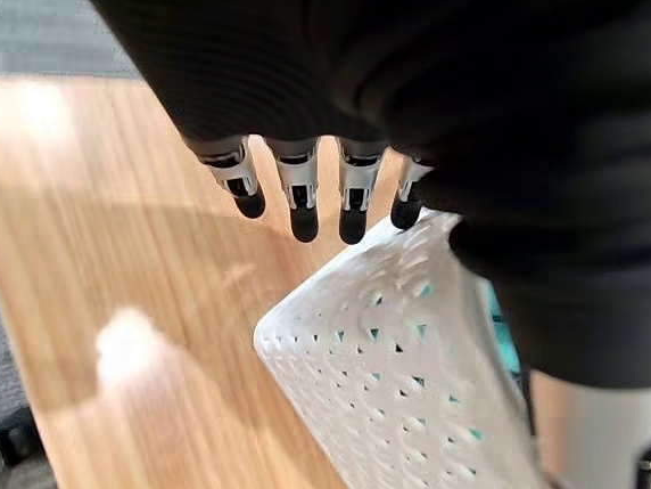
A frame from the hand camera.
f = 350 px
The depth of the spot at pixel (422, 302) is 9.4 cm.
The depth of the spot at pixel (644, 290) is 5.0 cm.
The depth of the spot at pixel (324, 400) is 17.6 cm.
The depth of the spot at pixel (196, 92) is 8.1 cm.
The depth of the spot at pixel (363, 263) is 15.0 cm.
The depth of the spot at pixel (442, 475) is 11.9 cm.
